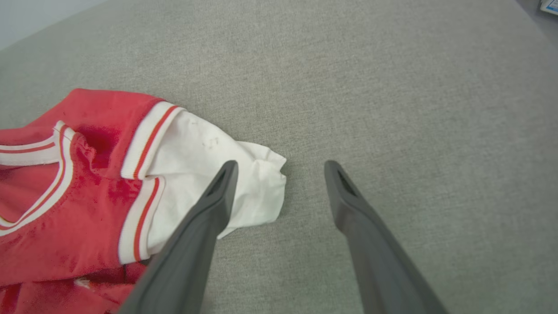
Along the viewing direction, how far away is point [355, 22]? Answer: 20.8 cm
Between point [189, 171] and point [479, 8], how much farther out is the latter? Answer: 3.6 cm
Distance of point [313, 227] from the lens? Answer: 16.0 cm
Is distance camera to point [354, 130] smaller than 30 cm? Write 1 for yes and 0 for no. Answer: 1
